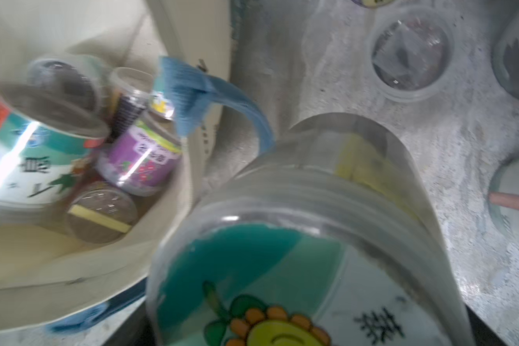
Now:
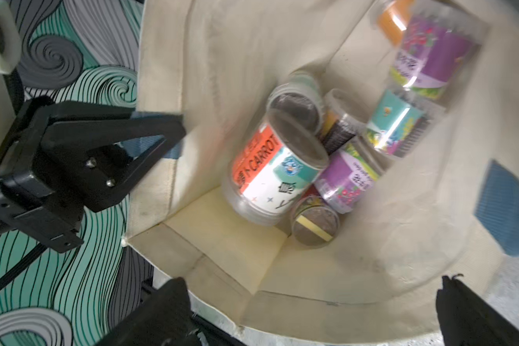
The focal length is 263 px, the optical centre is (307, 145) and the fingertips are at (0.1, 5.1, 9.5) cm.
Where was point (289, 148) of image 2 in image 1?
[23, 113]
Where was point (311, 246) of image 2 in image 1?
[102, 243]
